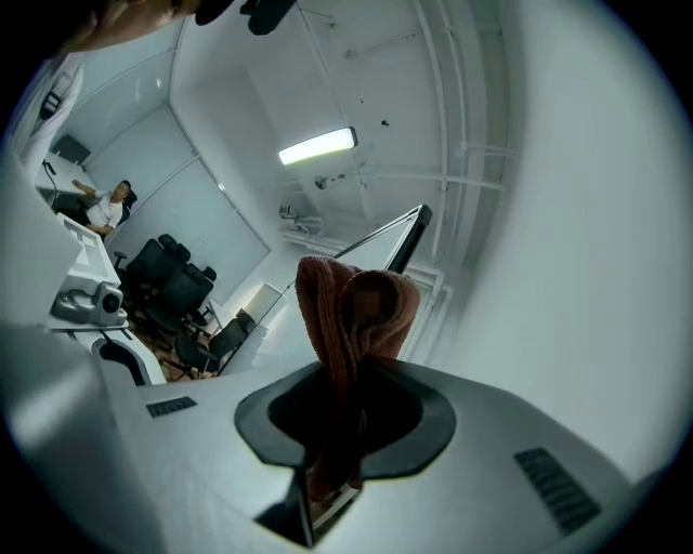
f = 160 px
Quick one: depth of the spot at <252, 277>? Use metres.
Roughly 3.50m.

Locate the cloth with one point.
<351, 320>

